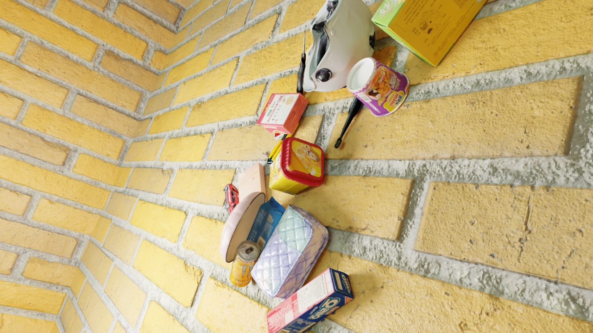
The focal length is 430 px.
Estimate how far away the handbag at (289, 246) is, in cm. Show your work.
Opposite edges: (312, 215), (266, 295)
Actual size ≈ 20.6 cm
Size in pixels = √((312 - 266)² + (295 - 215)²) = 92 px
Depth = focal length · actual size / size in pixels = 430 · 20.6 / 92 = 96.3 cm
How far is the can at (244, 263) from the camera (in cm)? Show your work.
Opposite edges: (251, 241), (236, 286)
Actual size ≈ 11.8 cm
Size in pixels = √((251 - 236)² + (286 - 241)²) = 47 px
Depth = focal length · actual size / size in pixels = 430 · 11.8 / 47 = 108.0 cm
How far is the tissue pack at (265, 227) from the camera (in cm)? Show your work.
Opposite edges: (272, 196), (247, 240)
Actual size ≈ 12.6 cm
Size in pixels = √((272 - 247)² + (240 - 196)²) = 51 px
Depth = focal length · actual size / size in pixels = 430 · 12.6 / 51 = 106.2 cm
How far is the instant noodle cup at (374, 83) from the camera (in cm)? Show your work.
Opposite edges: (348, 73), (403, 102)
Actual size ≈ 13.5 cm
Size in pixels = √((403 - 348)² + (102 - 73)²) = 62 px
Depth = focal length · actual size / size in pixels = 430 · 13.5 / 62 = 93.6 cm
